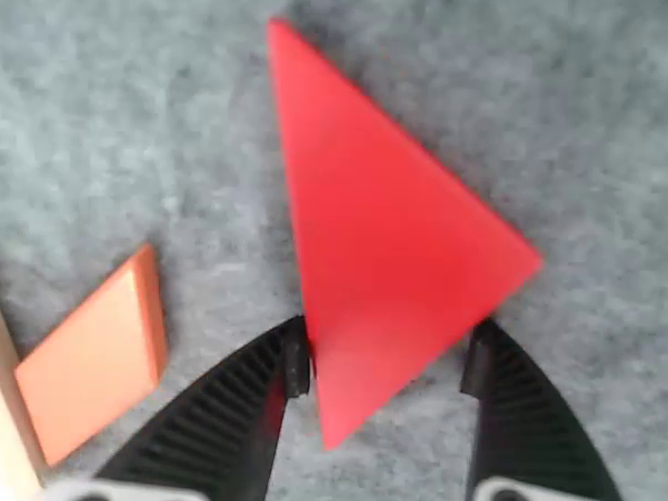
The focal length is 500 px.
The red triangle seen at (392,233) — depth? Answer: 0.095m
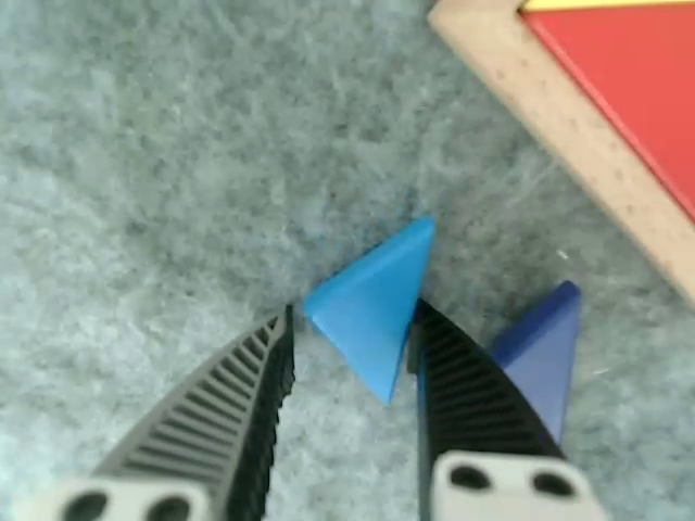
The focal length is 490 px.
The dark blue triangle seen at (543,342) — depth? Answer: 0.112m
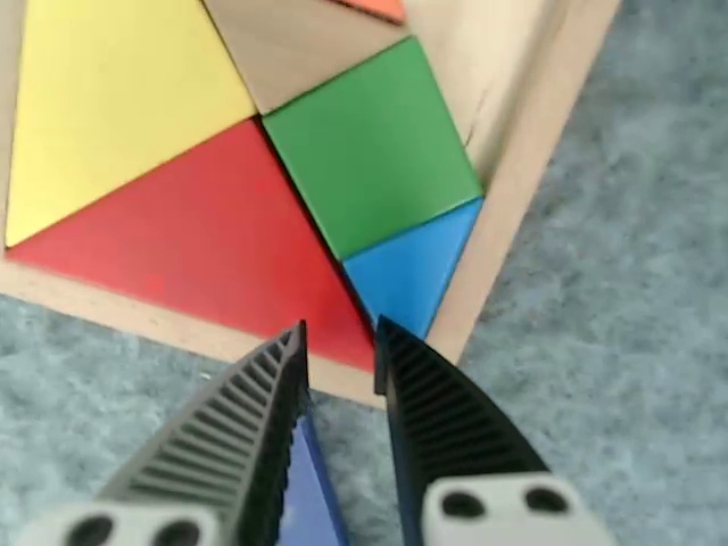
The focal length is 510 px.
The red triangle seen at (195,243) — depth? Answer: 0.117m
